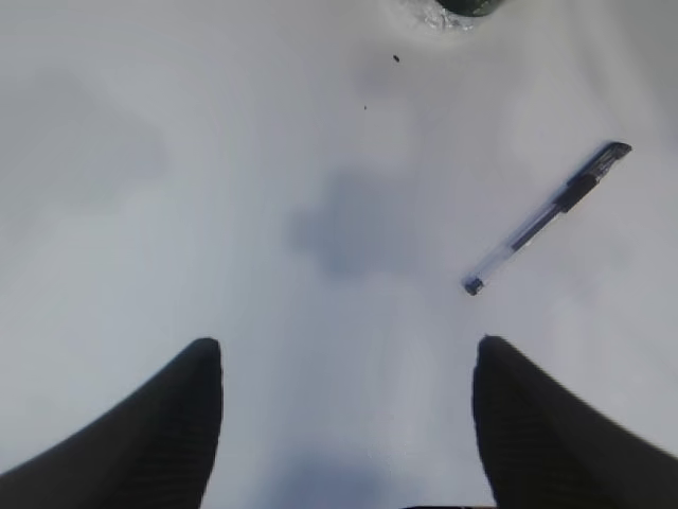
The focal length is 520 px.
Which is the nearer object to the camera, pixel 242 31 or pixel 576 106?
pixel 242 31

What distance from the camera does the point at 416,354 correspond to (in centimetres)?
31.2

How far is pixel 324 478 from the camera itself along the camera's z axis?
0.29 metres

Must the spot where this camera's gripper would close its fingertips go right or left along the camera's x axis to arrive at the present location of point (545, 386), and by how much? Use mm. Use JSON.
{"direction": "right", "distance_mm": 35}

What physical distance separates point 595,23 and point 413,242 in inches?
7.81

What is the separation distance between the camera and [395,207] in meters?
0.31

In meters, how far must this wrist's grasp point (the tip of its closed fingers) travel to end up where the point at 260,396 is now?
0.18

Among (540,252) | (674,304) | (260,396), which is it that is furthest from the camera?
(674,304)

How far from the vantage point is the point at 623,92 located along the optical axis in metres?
0.36

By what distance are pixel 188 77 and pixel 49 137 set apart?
75 mm

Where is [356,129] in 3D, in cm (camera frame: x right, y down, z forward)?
(1.0, -6.3, 30.5)

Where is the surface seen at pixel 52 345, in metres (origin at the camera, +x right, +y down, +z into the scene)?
(-0.141, 0.053, 0.258)

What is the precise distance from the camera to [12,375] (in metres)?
0.25

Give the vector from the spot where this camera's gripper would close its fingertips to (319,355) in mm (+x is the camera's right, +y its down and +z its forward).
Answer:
(-13, 36, 175)

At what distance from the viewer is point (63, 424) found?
0.26 m

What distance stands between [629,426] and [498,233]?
16.4 centimetres

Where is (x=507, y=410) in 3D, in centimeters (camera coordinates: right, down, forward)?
(3.2, 3.3, 9.9)

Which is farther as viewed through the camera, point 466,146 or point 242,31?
point 466,146

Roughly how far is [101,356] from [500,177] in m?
0.25

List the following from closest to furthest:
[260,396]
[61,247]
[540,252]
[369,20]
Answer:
[61,247], [260,396], [369,20], [540,252]

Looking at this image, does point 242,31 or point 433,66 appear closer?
point 242,31

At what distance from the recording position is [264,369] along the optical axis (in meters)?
0.29

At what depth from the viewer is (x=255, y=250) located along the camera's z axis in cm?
28.7

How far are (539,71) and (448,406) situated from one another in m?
0.22

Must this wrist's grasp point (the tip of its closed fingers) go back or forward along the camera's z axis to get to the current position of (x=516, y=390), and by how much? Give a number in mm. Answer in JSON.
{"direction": "back", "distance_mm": 26}

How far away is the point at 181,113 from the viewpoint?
0.28m

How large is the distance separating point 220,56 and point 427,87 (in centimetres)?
12.3
